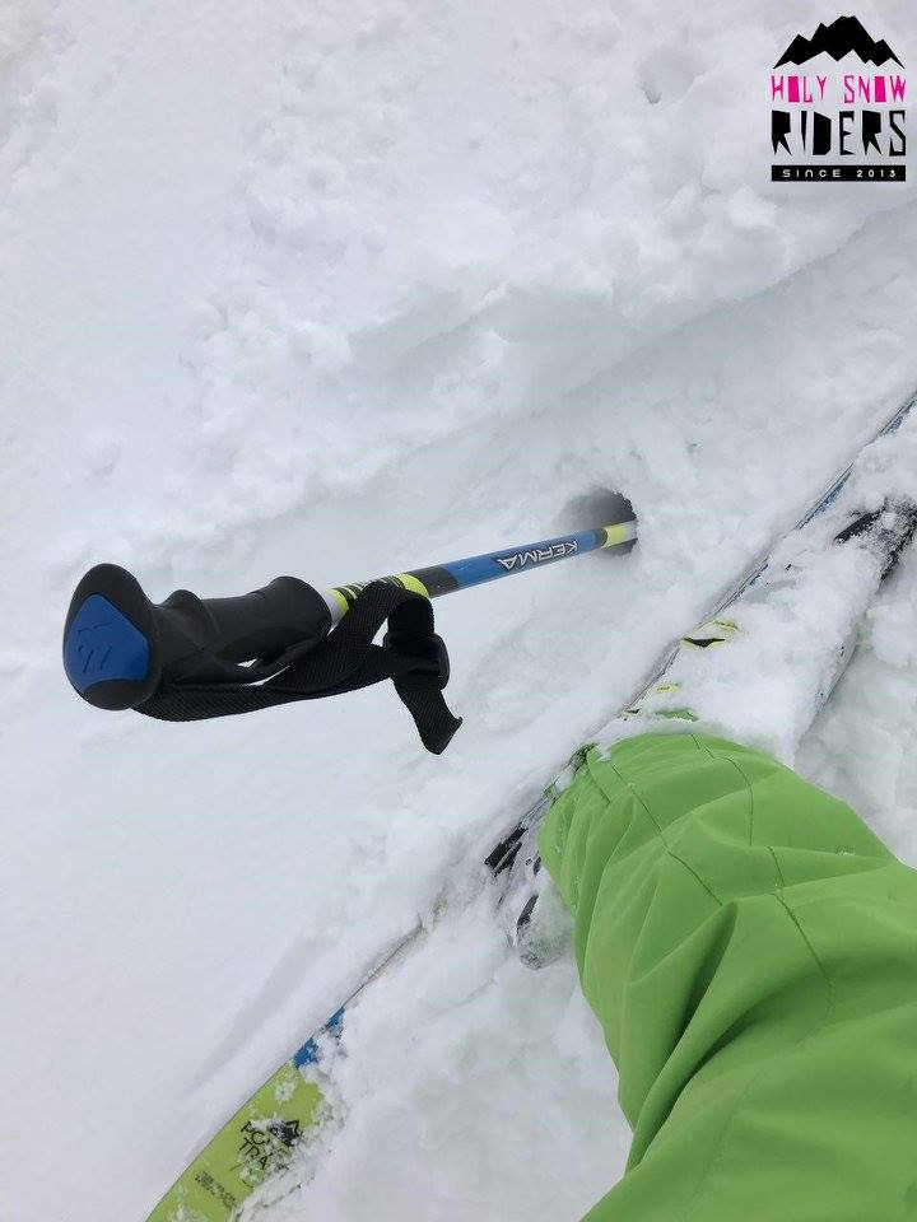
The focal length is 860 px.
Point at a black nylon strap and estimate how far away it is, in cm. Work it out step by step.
Position in the image: (341, 668)
Opposite edges: (138, 707), (443, 651)
Size in pixels = sqrt((443 - 138)^2 + (707 - 651)^2) = 310 px
True size: about 15.0 cm
Depth = focal length * true size / size in pixels = 860 * 15.0 / 310 = 41.6 cm
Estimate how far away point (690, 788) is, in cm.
43.8
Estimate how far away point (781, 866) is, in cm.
34.9
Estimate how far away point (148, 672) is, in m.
0.332
